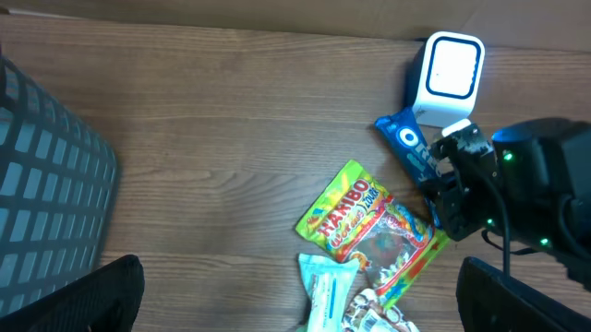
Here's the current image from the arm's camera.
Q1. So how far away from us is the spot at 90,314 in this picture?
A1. 0.07 meters

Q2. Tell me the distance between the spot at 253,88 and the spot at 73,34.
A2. 0.32 meters

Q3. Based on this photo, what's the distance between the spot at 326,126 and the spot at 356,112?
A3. 0.06 meters

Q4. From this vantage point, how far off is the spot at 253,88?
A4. 0.50 meters

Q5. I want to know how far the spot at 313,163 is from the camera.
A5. 0.47 meters

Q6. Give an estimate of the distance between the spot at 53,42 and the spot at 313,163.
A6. 0.48 meters

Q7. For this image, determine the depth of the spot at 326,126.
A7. 0.49 meters

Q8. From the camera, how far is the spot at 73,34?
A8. 0.50 meters

